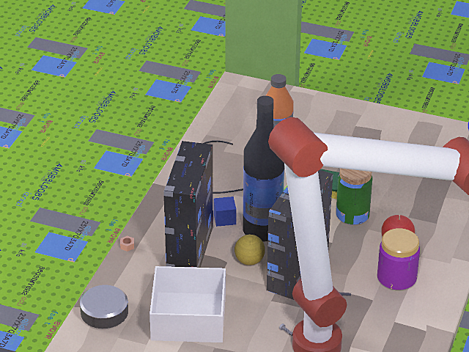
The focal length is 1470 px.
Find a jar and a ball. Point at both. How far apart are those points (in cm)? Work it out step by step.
Jar: at (354, 196), depth ≈ 277.1 cm
Ball: at (249, 249), depth ≈ 269.4 cm
Offset across the image ≈ 22.1 cm
Depth offset = 277.1 - 269.4 = 7.7 cm
Straight-line distance = √(offset across the image² + depth offset²) = √(22.1² + 7.7²) = 23.4 cm
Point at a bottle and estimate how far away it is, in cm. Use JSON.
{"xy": [261, 173], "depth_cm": 268.2}
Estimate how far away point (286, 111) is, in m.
2.894
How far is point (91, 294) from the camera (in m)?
2.616
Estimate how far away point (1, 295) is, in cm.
390.8
